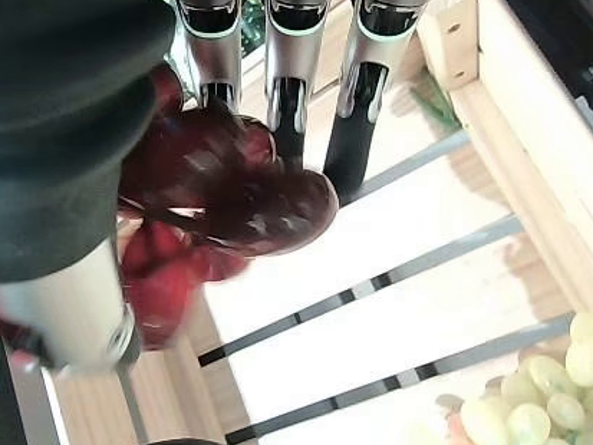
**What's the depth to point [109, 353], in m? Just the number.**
0.093

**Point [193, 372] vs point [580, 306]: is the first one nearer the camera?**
no

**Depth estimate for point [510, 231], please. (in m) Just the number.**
0.347

